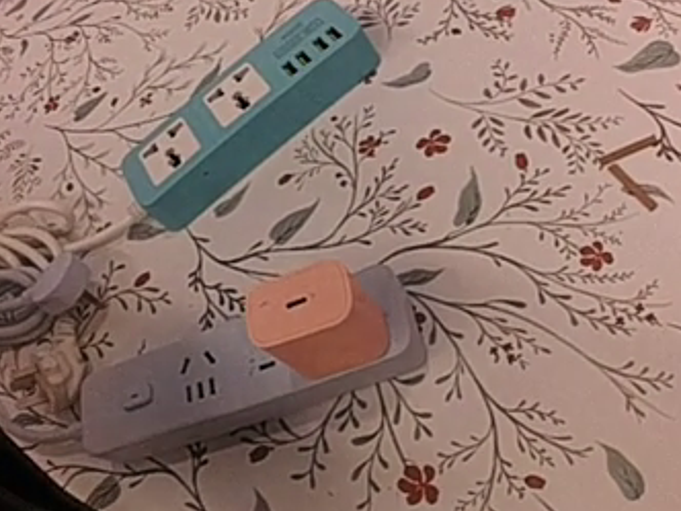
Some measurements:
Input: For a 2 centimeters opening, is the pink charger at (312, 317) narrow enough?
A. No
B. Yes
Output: A.
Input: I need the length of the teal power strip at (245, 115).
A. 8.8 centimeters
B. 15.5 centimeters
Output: B.
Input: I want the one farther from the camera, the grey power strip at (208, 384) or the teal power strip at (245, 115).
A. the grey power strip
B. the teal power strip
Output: B.
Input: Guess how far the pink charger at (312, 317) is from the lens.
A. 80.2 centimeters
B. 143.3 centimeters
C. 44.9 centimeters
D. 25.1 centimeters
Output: D.
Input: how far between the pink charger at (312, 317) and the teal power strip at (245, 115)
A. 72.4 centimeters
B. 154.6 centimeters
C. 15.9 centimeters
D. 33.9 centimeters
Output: C.
